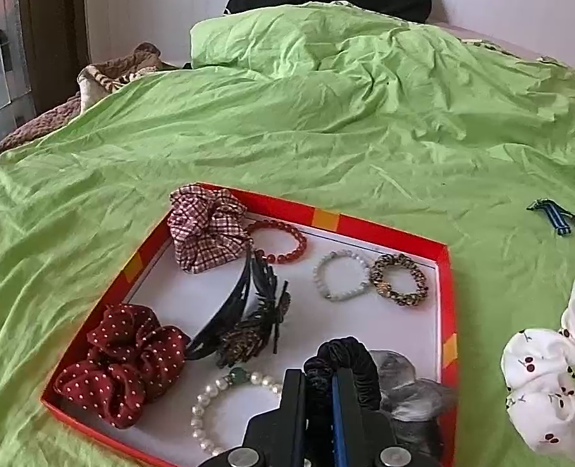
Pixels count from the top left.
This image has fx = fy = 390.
Compare the depth of the point at x=551, y=157 and the point at x=376, y=27; which is closer to the camera? Answer in a sentence. Answer: For the point at x=551, y=157 versus the point at x=376, y=27, closer to the camera is the point at x=551, y=157.
Compare the depth of the point at x=172, y=318 and the point at x=302, y=54; which is closer to the camera? Answer in a sentence. Answer: For the point at x=172, y=318 versus the point at x=302, y=54, closer to the camera is the point at x=172, y=318.
Compare the depth of the point at x=17, y=380 and the point at x=496, y=124; which is closer to the camera? Answer in a sentence. Answer: For the point at x=17, y=380 versus the point at x=496, y=124, closer to the camera is the point at x=17, y=380.
